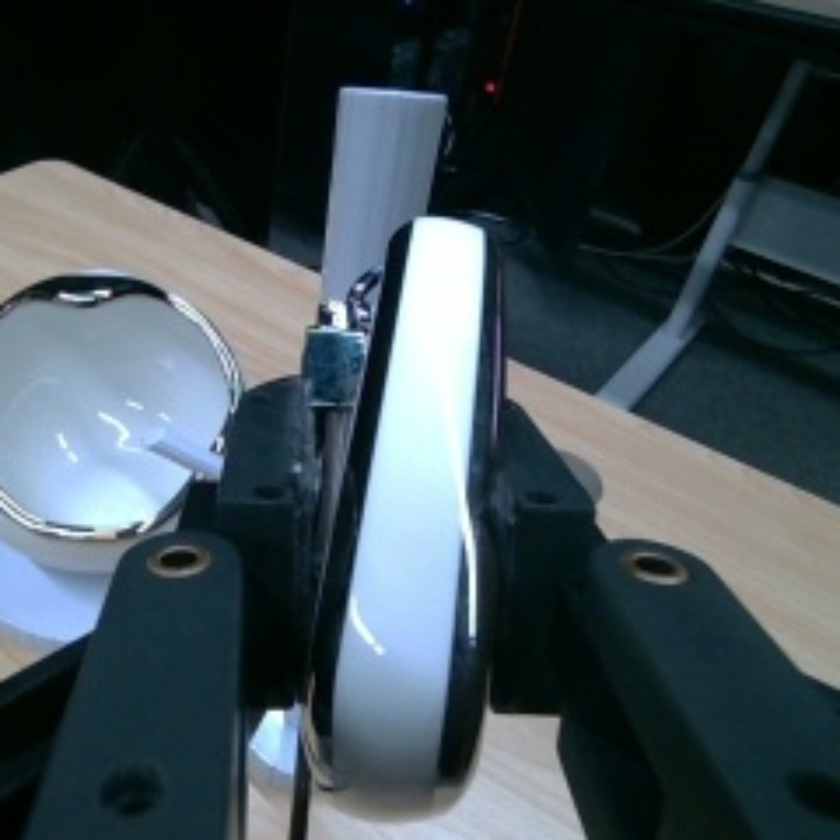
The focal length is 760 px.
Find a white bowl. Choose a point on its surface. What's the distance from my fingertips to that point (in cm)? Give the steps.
Where the fingertips would meet: at (370, 463), depth ~ 11.2 cm
White bowl: at (92, 369), depth ~ 37.0 cm
Forward = object depth - fingertip depth = 37.0 - 11.2 = 25.8 cm
Right of the fingertips ~ -11.4 cm
Down from the fingertips ~ -3.1 cm
Straight-line distance = sqrt(forward**2 + right**2 + down**2) = sqrt(25.8**2 + (-11.4)**2 + (-3.1)**2) = 28.4 cm
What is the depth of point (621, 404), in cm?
144.4
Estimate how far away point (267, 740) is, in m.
0.299
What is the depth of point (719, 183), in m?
1.736
